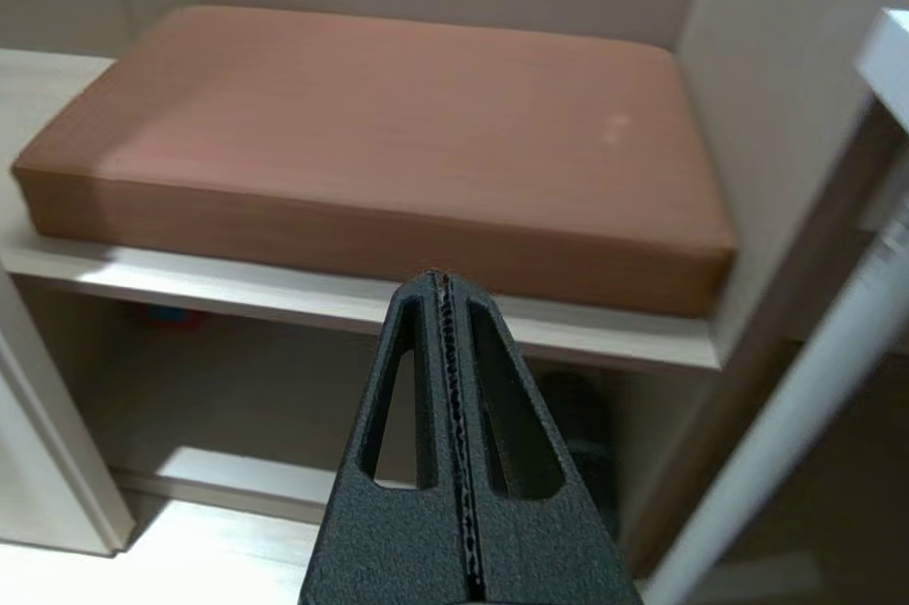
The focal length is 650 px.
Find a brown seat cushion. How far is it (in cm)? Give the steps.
Pixel: (317, 142)
Edges: (67, 106), (716, 186)
Apparent span = sqrt((716 - 67)^2 + (186 - 106)^2) = 654 px
Physical span ≈ 64.0 cm
Distance from the camera = focal length * physical span / apparent span = 650 * 64.0 / 654 = 63.6 cm
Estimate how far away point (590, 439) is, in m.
0.846
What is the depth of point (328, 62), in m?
0.748
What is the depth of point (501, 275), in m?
0.593
